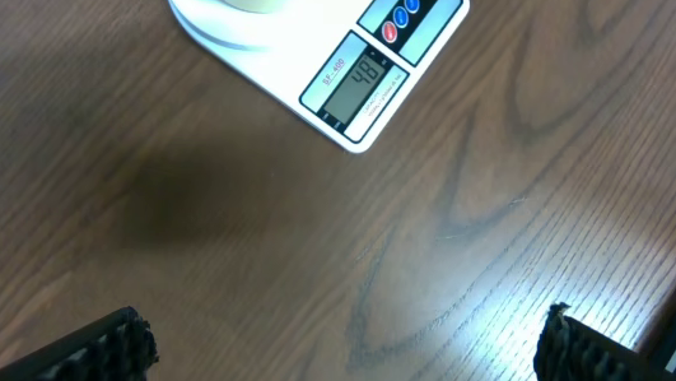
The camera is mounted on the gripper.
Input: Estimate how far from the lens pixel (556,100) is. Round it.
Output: Depth: 32 cm.
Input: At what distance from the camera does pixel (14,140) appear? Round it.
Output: 33 cm from the camera.
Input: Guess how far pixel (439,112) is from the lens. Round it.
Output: It's 32 cm away.
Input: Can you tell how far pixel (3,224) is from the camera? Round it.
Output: Somewhere near 32 cm.
